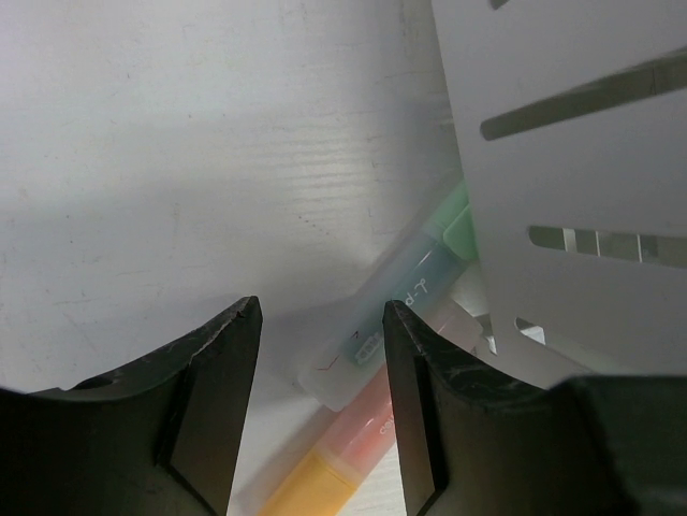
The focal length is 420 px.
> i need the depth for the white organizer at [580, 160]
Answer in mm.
91 mm
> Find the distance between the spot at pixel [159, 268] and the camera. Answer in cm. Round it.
15 cm
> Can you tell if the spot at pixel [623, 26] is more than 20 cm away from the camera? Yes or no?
no
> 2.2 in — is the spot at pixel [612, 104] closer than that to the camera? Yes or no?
no
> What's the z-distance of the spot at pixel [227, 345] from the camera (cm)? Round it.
11 cm
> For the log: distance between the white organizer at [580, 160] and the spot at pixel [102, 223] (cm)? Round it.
15 cm
